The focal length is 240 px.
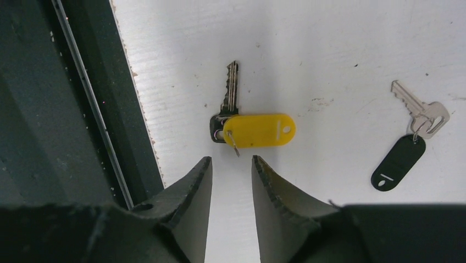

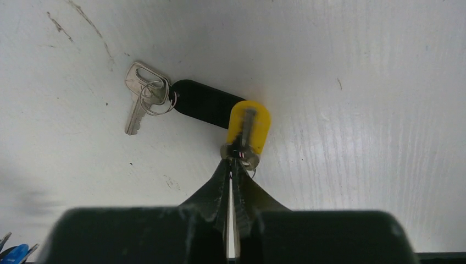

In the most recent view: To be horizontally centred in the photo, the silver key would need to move right.
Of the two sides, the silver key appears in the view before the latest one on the right.
